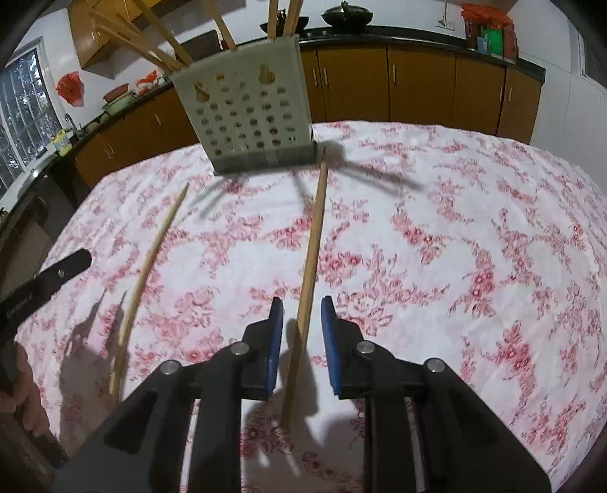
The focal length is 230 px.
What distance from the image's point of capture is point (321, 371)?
0.388 feet

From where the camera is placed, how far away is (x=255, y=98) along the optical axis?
19.3 centimetres

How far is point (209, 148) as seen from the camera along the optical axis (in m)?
0.245

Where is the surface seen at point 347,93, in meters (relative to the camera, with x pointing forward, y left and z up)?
(1.097, -0.257, 0.876)

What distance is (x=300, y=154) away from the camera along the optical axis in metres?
0.246

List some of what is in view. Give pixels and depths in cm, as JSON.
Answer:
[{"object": "red-flowered tablecloth", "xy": [436, 235], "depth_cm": 16.4}, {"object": "perforated white chopstick holder", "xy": [249, 117], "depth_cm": 21.1}]

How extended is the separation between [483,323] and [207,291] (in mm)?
198

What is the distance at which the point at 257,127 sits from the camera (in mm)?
221

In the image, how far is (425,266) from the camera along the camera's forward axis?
0.489ft

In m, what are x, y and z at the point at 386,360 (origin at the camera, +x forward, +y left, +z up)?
(0.072, -0.030, -0.040)

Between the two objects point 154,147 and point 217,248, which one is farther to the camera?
point 154,147

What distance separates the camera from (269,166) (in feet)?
0.851

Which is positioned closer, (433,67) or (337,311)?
(337,311)

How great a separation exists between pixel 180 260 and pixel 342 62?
4.279ft

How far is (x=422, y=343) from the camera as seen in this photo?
0.382 feet

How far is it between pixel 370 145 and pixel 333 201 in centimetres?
12.1

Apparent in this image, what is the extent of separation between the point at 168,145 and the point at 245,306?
184.4 cm

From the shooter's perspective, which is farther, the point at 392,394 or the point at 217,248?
the point at 217,248
